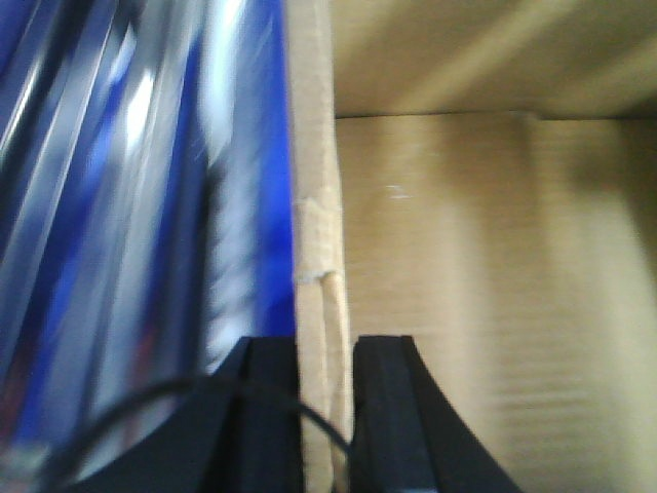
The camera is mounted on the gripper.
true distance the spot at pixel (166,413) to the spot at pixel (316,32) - 0.310 m
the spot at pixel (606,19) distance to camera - 0.267 m
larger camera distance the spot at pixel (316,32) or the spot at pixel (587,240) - The spot at pixel (587,240)
